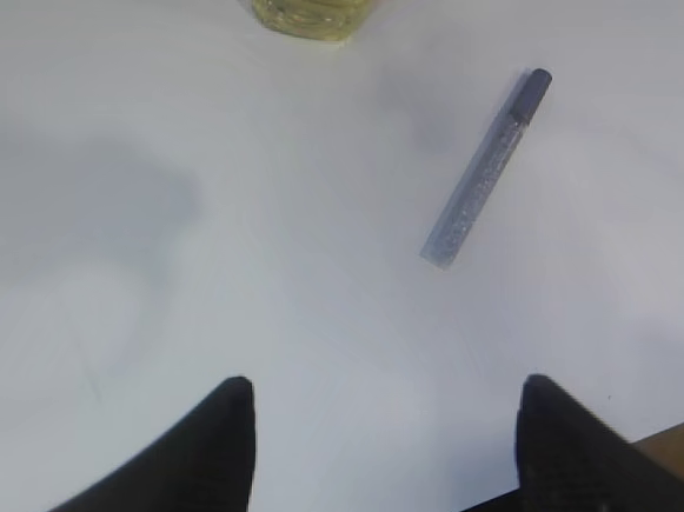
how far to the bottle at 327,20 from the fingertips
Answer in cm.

Approximately 25.5 cm.

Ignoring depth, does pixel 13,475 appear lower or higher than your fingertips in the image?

Lower.

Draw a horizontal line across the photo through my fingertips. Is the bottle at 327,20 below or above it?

Above.

